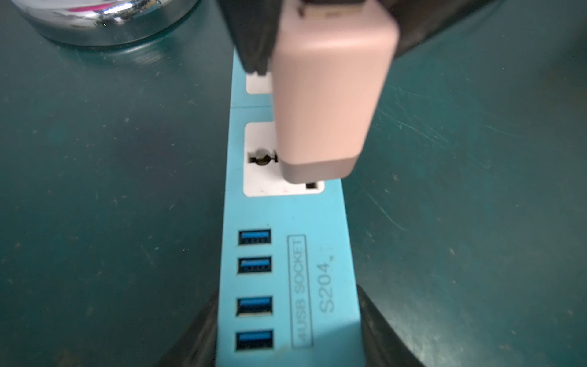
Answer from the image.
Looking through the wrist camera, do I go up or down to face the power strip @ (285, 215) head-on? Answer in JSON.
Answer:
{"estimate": "up"}
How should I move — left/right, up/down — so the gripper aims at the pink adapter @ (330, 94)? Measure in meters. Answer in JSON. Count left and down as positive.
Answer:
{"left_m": -0.009, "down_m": -0.083}
